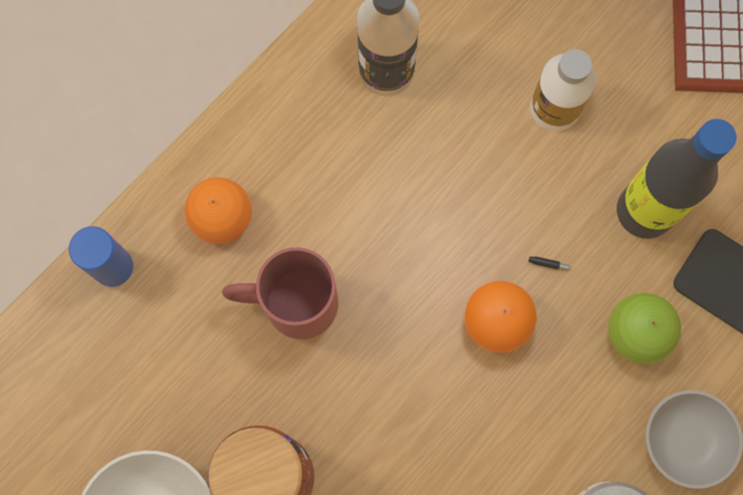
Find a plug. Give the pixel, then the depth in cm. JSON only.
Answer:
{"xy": [548, 263], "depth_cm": 105.4}

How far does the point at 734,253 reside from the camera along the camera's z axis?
1057mm

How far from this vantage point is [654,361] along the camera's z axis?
100.2 cm

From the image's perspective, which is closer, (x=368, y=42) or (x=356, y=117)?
(x=368, y=42)

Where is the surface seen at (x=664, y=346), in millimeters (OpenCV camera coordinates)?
(275, 93, 988)

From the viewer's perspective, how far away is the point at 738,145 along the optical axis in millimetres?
1091

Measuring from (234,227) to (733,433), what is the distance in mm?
518

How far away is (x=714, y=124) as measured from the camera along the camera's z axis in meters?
0.852

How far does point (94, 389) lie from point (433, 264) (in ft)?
1.172

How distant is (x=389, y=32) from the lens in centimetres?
96.9

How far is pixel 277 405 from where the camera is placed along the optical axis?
103.1 centimetres

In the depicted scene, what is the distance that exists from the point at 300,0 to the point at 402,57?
0.938 m

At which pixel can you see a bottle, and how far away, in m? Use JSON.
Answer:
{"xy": [675, 180], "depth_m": 0.917}

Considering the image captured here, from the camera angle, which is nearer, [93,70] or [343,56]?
[343,56]

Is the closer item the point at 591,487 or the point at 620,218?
the point at 591,487

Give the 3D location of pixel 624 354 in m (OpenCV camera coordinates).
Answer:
(0.242, 0.102, 1.005)

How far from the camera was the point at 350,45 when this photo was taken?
111.7cm

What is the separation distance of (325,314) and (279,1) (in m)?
1.065

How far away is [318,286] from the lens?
1054 millimetres
